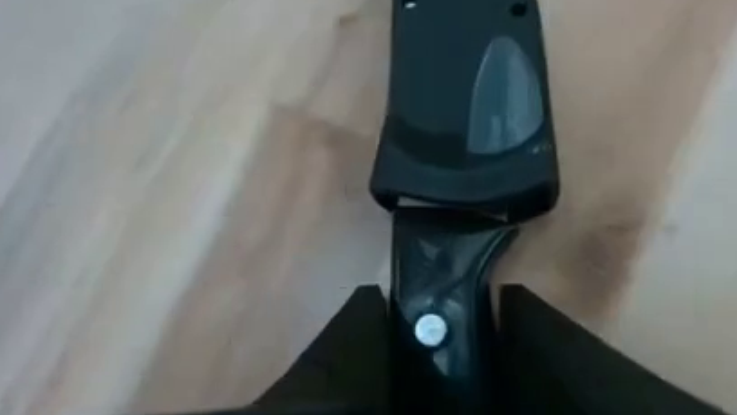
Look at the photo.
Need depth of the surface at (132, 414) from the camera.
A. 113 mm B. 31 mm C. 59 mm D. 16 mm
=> A
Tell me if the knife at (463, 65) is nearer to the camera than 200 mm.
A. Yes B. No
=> A
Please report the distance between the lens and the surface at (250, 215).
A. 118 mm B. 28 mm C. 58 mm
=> A
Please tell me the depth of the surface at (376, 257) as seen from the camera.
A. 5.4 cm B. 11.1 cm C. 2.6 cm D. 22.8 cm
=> B
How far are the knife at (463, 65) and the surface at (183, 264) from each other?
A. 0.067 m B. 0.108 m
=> A
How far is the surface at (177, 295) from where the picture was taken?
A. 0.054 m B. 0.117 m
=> B
